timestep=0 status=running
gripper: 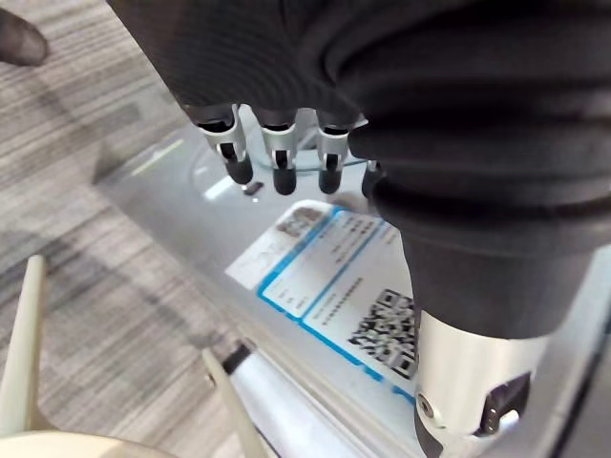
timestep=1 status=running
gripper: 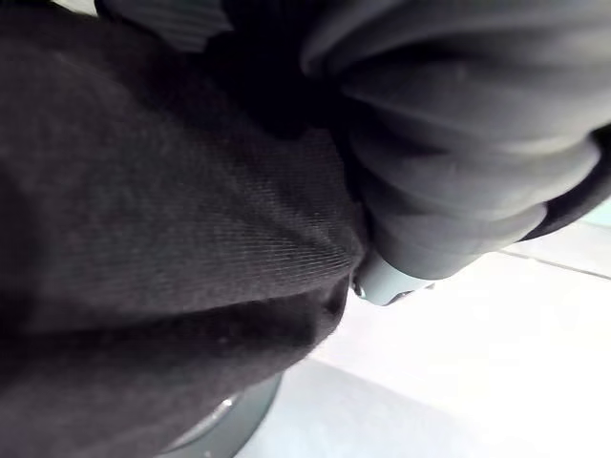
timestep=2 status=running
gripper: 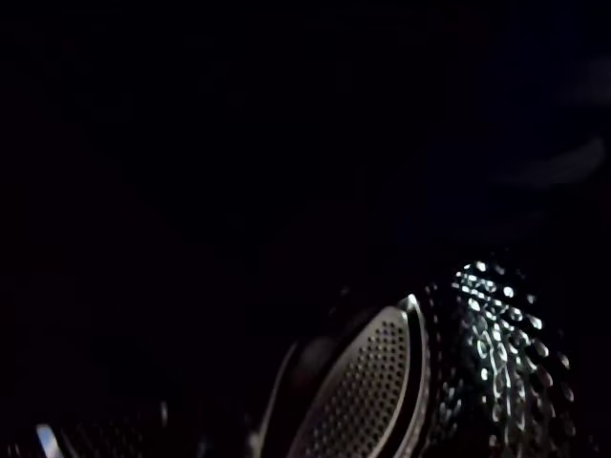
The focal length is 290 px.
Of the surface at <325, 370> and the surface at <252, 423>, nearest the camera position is the surface at <252, 423>.
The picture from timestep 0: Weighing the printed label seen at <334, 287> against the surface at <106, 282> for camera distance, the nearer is the printed label seen at <334, 287>.
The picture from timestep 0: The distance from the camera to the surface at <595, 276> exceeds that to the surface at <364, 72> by 6.7 centimeters.
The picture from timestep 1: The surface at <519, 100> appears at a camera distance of 4.4 centimeters.
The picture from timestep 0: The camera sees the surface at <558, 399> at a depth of 11.9 centimeters.
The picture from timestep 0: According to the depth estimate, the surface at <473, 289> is 6.7 centimeters from the camera.
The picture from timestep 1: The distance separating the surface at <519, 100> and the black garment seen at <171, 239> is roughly 5.6 centimeters.
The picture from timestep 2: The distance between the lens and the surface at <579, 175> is 6.8 centimeters.
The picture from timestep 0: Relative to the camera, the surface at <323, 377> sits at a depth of 13.3 centimeters.
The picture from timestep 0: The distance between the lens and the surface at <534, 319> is 6.5 centimeters.
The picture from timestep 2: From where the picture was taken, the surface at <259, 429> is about 12.1 centimeters away.
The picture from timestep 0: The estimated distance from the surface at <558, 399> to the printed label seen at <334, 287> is 10.6 centimeters.
